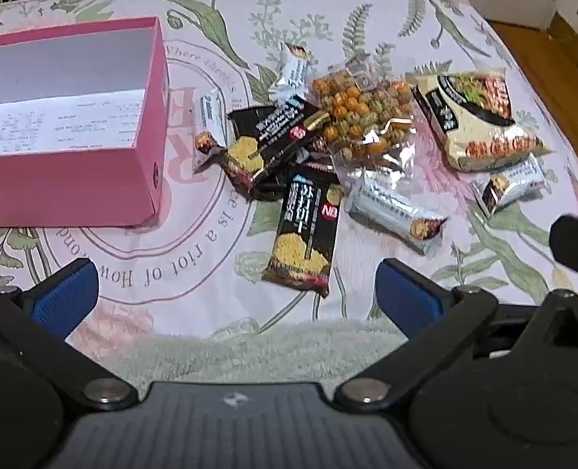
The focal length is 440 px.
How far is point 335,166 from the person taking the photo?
0.46 m

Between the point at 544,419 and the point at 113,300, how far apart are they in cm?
37.3

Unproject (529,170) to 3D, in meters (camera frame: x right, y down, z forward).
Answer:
(0.283, -0.063, 0.459)

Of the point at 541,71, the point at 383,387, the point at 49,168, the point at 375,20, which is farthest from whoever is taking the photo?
the point at 541,71

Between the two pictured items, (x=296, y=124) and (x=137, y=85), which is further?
(x=137, y=85)

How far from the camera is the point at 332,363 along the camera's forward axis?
0.35 meters

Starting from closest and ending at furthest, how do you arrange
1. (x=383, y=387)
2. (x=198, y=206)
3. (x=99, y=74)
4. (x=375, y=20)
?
(x=383, y=387) < (x=198, y=206) < (x=99, y=74) < (x=375, y=20)

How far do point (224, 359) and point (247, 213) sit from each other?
14.9 cm

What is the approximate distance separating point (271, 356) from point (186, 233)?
0.14m

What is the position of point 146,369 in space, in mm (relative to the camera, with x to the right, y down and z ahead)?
(-112, 115, 339)

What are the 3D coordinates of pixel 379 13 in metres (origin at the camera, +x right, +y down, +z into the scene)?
(0.162, -0.360, 0.662)

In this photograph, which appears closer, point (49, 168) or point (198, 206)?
point (49, 168)

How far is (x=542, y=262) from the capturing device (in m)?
0.43

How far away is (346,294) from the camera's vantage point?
39.8 centimetres

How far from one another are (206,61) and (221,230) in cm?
27.2

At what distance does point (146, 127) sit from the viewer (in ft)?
1.18

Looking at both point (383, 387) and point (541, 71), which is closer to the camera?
point (383, 387)

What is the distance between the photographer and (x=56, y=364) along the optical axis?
0.217ft

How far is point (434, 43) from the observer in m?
0.63

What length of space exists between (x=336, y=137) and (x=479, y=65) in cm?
33.1

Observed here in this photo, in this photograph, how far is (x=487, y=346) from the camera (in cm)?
8.9

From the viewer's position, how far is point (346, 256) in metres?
0.42
